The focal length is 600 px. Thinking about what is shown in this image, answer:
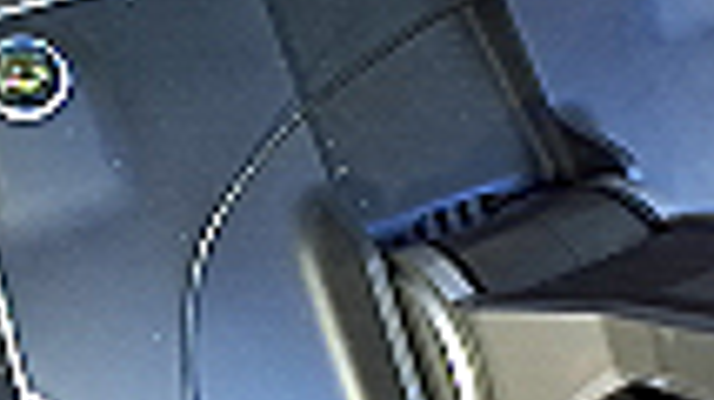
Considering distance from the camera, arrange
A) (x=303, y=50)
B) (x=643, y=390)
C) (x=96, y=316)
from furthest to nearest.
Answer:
(x=303, y=50)
(x=96, y=316)
(x=643, y=390)

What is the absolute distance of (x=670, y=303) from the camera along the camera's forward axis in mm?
249

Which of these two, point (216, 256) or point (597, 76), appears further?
point (597, 76)

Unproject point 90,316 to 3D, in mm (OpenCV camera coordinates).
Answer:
(-167, 73, 360)

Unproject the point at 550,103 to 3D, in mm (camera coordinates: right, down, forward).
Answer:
(151, -76, 489)

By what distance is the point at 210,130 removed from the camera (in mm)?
402

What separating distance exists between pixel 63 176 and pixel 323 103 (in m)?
0.198

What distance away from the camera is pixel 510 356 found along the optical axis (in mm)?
306

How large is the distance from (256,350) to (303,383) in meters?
0.038

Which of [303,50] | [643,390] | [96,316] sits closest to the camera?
[643,390]

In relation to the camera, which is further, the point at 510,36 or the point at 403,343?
the point at 510,36

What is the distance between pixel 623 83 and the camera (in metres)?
0.512

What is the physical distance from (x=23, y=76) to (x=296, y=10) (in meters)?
0.217

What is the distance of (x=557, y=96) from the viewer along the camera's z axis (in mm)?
492

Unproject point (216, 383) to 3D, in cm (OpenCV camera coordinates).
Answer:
(-8.9, 11.7, 37.4)

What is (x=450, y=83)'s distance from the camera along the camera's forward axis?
497 millimetres

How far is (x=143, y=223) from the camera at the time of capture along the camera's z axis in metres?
0.377

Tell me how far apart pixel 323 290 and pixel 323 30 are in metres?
0.215

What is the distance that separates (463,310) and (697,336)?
0.121 m

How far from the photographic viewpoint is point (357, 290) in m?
0.389

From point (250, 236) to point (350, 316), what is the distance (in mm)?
84

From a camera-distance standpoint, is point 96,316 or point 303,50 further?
point 303,50

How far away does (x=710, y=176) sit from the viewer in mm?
519
